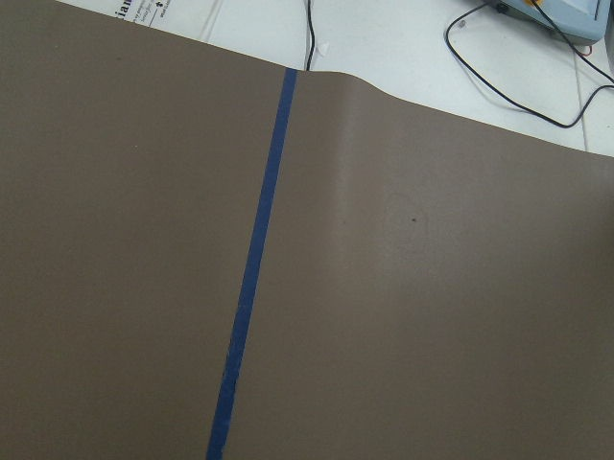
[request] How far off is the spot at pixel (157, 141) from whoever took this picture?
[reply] Estimated at 33.0cm.
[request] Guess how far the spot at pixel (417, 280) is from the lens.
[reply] About 34.0cm from the camera.
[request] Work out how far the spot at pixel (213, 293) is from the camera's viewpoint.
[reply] Roughly 29.9cm from the viewpoint.
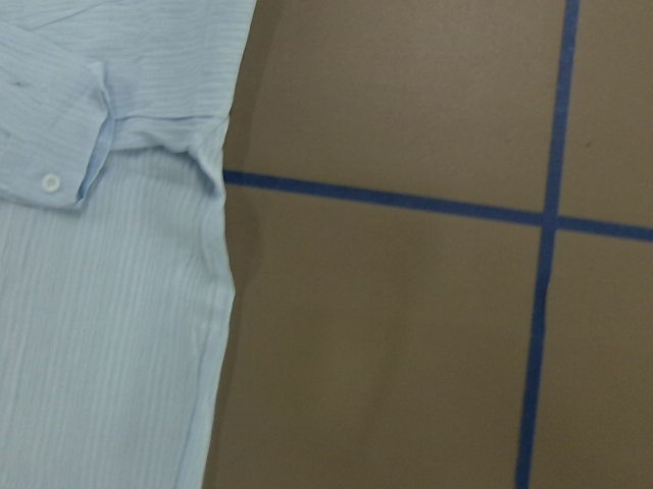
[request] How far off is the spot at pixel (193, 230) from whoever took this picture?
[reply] Estimated at 31.5cm.
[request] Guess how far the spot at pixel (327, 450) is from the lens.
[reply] About 30.6cm from the camera.
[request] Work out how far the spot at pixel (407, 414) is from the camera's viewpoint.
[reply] Roughly 30.9cm from the viewpoint.
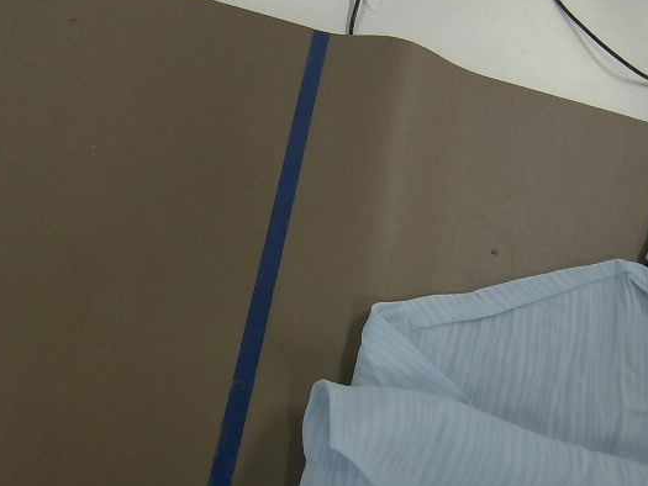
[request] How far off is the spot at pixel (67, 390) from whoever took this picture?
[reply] Estimated at 25.6cm.
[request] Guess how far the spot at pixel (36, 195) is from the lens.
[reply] About 28.3cm from the camera.
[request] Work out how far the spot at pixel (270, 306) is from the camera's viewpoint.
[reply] Roughly 28.4cm from the viewpoint.
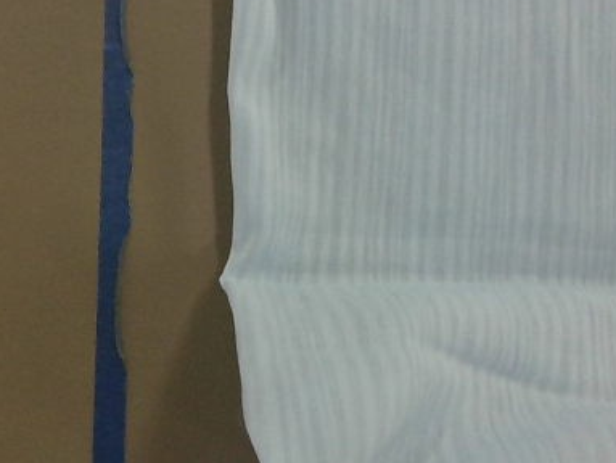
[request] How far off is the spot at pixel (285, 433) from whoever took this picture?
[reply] Estimated at 19.0cm.
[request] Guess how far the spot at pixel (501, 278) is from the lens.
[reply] About 24.5cm from the camera.
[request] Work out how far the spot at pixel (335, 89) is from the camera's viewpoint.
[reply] Roughly 23.9cm from the viewpoint.
